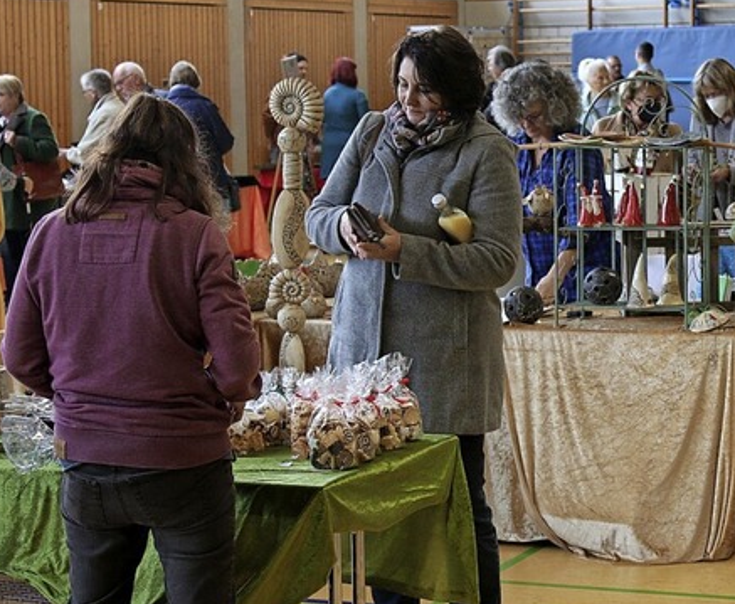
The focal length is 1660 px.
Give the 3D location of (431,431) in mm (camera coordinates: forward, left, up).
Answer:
(3266, -126, -256)

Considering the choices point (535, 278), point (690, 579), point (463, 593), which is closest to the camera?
point (463, 593)

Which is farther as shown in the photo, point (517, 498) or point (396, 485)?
point (517, 498)

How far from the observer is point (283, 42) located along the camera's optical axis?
48.9ft

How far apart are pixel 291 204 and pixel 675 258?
48.1 inches

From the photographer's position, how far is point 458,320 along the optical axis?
3275 millimetres

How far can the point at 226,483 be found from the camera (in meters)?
2.52

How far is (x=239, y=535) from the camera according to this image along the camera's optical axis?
8.97ft

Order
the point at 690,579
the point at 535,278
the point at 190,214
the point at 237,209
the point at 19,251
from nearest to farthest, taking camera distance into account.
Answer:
1. the point at 190,214
2. the point at 690,579
3. the point at 535,278
4. the point at 19,251
5. the point at 237,209

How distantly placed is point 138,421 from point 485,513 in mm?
1069

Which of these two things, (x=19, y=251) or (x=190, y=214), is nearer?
(x=190, y=214)

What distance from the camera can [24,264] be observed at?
251cm

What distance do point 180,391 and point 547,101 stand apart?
2.78 meters

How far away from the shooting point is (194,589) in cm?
247

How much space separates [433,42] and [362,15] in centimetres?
1267

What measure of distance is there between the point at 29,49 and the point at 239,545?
10627mm

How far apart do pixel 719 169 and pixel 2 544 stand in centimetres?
412

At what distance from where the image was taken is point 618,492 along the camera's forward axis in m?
4.53

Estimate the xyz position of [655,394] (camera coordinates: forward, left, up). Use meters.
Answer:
(4.46, -0.78, -0.25)

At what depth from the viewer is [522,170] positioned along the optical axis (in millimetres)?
5100

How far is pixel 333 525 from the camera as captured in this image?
270cm

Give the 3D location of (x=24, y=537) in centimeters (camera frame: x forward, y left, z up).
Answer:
(281, 58, -40)

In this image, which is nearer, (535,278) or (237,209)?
(535,278)
